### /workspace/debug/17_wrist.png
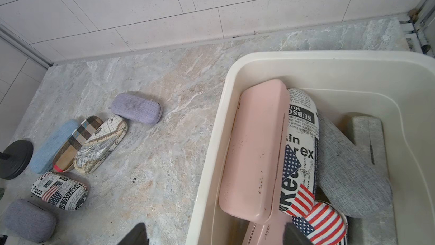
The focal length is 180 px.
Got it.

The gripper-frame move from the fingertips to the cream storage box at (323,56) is 13.8 cm to the right, 6.5 cm up and 17.6 cm forward.
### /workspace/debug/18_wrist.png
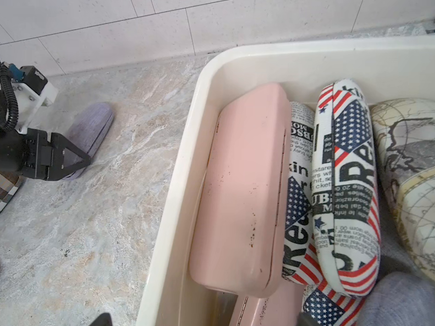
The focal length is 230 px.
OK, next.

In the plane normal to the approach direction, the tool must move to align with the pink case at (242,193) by 2.9 cm to the right and 0.9 cm up.
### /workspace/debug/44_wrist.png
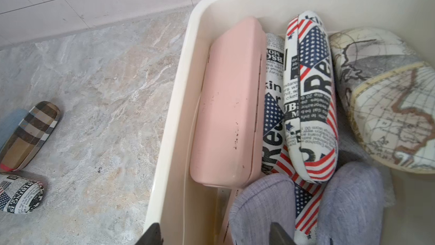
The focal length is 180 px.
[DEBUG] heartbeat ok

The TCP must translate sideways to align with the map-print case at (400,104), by 13.4 cm to the right.
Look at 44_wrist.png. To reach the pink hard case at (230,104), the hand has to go right.
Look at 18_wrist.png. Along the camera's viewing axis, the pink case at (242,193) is 17.2 cm out.
